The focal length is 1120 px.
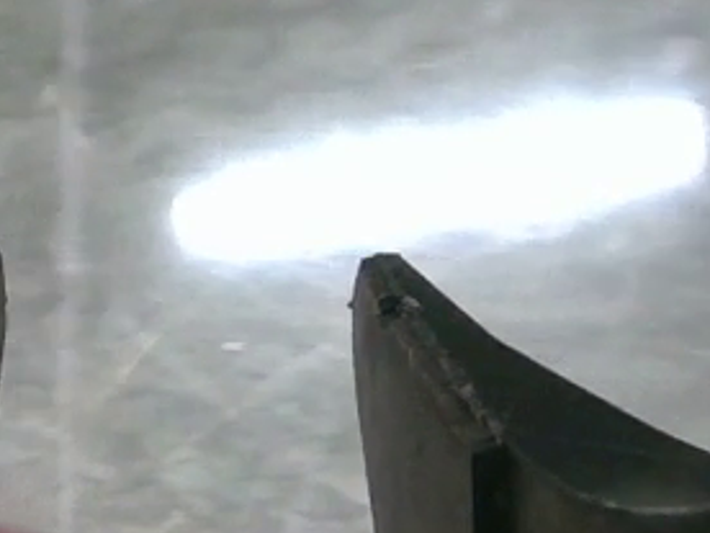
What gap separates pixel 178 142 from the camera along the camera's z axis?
0.26m

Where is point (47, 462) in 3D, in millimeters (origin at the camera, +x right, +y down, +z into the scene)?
(-93, 59, 336)

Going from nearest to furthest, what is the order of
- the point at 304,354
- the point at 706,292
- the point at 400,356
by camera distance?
the point at 400,356, the point at 706,292, the point at 304,354

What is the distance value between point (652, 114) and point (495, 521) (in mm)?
150

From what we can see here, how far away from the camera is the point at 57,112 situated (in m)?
0.27

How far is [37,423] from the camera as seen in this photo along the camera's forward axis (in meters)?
0.33

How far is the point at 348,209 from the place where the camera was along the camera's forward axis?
0.817 feet

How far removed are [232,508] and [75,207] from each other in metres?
0.10

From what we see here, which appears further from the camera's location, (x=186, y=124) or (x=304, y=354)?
(x=304, y=354)

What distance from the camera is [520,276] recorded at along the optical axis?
242 millimetres

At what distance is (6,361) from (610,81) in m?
0.19

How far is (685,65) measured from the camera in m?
0.21

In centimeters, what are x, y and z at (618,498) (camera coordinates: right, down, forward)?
(1.5, 1.3, 7.0)

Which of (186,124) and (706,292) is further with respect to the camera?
(186,124)

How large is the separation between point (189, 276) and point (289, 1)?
0.08m

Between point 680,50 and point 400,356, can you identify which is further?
point 680,50

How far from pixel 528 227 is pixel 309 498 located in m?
0.10

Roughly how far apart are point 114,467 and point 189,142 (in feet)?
0.38

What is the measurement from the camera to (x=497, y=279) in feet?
0.80

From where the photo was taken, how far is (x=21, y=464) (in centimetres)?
34.2

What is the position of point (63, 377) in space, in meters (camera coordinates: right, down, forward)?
(-0.083, 0.031, 0.314)

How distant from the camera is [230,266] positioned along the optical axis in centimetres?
27.0

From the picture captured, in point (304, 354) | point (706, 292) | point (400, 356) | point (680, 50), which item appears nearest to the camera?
point (400, 356)
